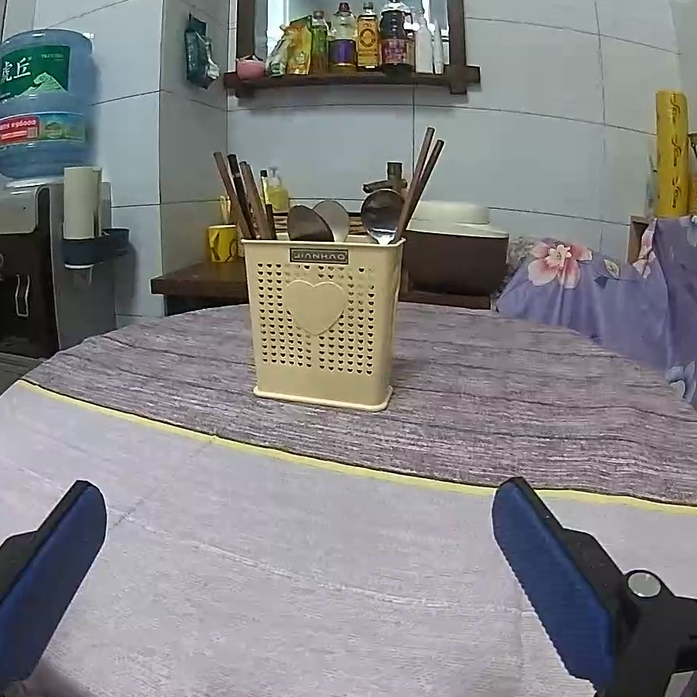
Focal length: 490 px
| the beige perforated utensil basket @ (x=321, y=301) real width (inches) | 5.2 |
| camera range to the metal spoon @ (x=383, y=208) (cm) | 44.0 |
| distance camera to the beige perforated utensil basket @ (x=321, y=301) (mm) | 428 |
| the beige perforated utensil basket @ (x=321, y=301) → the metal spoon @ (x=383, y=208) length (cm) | 10.8 |
